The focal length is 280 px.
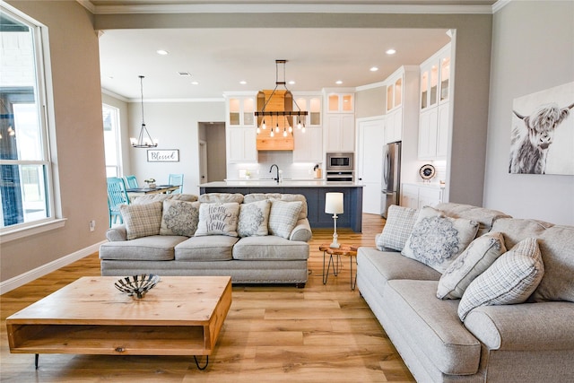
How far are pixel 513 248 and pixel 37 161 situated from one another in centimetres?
435

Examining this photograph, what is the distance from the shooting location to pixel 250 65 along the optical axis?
5277mm

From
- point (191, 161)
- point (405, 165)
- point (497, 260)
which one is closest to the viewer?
point (497, 260)

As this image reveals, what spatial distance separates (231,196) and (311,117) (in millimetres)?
4742

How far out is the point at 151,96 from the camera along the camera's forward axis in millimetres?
7602

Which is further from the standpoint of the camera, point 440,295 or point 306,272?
point 306,272

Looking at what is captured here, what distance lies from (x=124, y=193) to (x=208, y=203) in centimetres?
319

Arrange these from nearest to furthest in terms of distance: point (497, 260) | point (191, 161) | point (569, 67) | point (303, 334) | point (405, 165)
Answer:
point (497, 260)
point (303, 334)
point (569, 67)
point (405, 165)
point (191, 161)

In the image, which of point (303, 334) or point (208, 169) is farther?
point (208, 169)

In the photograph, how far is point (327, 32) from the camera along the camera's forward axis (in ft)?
12.9

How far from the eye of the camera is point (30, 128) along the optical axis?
3.09 meters

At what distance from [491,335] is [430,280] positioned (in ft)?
2.40

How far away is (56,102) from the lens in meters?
3.27

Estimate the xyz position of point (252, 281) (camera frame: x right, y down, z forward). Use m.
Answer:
(-0.34, 0.88, 2.74)

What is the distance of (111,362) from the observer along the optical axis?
5.83ft

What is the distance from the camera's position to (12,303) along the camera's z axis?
8.24 ft

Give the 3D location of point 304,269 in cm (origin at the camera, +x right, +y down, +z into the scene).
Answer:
(17, 76, 273)

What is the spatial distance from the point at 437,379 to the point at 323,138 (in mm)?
6439

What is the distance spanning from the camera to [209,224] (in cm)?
298

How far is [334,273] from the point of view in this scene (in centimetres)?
320

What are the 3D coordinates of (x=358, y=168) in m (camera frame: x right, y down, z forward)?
(1.78, -0.58, 6.98)

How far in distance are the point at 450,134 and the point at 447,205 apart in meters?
1.84

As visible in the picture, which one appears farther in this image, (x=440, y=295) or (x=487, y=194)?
(x=487, y=194)
